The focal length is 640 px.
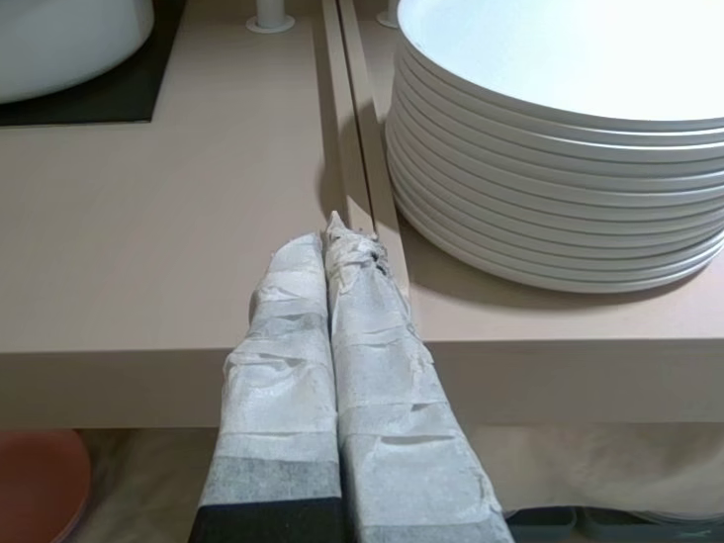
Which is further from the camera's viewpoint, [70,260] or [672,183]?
[70,260]

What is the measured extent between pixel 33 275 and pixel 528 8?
1.220 feet

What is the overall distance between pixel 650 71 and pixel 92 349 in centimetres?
35.2

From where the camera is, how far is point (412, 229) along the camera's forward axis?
1.482 feet

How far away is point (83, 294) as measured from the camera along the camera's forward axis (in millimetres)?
393

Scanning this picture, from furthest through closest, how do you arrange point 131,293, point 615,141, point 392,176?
point 392,176 > point 131,293 > point 615,141

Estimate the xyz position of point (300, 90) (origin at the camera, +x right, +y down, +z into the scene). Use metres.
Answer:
(-0.060, -0.171, 0.602)

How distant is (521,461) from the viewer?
0.673 metres

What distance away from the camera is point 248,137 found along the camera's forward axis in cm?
53.8

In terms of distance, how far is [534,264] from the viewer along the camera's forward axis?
15.49 inches

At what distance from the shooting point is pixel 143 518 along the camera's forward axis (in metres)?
0.698

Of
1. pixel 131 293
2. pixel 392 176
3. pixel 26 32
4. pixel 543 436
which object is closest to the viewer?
pixel 131 293

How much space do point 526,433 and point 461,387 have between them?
0.869 feet

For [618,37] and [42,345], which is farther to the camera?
[618,37]

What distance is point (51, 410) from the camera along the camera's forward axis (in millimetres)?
395

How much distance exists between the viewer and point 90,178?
488 mm

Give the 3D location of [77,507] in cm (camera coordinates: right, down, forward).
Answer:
(-32.2, 26.9, 67.7)

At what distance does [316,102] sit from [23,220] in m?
0.279

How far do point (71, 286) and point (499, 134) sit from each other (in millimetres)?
278

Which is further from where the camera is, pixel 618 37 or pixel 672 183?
pixel 618 37

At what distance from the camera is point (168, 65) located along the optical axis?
0.631 m

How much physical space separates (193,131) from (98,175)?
9.5 cm

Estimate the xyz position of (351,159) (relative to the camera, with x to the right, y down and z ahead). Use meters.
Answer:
(-0.009, -0.082, 0.471)
